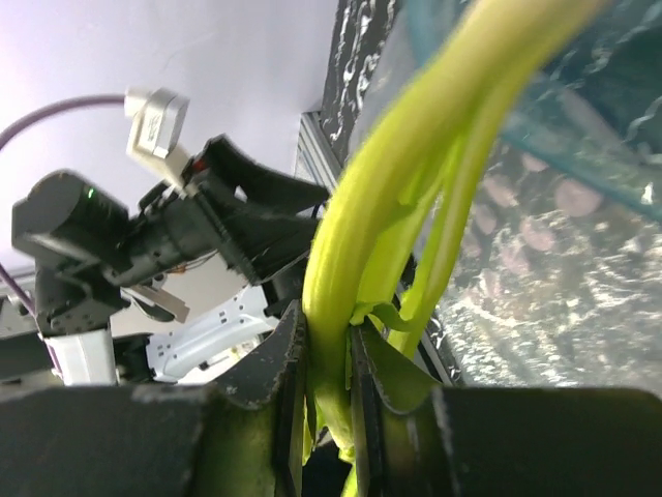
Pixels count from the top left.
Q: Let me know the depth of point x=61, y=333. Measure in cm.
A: Roughly 37.9 cm.
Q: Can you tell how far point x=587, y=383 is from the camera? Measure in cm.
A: I'd estimate 28.4 cm.
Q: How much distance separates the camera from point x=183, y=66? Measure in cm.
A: I'd say 56.3 cm.
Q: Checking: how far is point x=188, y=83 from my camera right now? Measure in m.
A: That's 0.586 m.
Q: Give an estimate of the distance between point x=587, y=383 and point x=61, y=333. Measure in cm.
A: Estimated: 44.8 cm.
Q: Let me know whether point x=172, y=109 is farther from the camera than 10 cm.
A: Yes.
